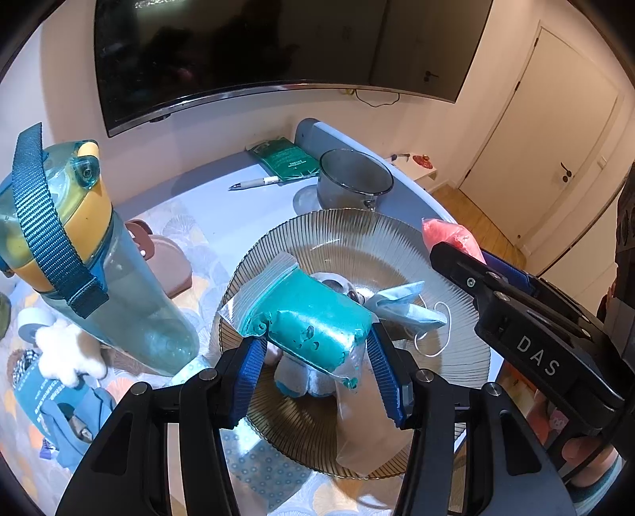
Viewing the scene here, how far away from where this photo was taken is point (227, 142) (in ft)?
1.23

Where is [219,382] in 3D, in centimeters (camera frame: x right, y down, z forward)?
(-3.2, 3.9, 7.1)

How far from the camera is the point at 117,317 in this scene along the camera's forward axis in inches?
3.78

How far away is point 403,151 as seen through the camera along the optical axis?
84.3 centimetres

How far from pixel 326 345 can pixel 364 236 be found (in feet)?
0.74

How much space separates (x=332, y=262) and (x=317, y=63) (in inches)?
10.95

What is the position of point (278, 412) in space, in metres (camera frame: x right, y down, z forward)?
(-0.029, 0.116, 0.166)

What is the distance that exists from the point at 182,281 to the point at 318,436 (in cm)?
20.0

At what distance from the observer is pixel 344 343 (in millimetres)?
96

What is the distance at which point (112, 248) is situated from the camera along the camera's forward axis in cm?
8.1

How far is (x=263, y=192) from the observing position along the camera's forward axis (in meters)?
0.36

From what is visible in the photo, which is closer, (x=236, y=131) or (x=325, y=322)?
(x=325, y=322)

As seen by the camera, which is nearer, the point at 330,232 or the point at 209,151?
the point at 330,232

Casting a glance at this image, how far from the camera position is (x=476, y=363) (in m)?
0.20

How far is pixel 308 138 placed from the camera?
408 millimetres

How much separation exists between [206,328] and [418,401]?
0.22 metres

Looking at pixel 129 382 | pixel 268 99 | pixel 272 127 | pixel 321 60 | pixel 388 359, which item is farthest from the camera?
pixel 272 127

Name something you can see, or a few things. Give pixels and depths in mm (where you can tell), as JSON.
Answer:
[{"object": "bench", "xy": [206, 191], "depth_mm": 338}, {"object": "grey glass mug", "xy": [353, 183]}, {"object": "green packet", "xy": [290, 159], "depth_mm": 400}, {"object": "blue water bottle", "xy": [103, 278]}, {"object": "pale blue face mask", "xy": [409, 310], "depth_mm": 209}, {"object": "pen", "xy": [258, 183], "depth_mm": 362}]
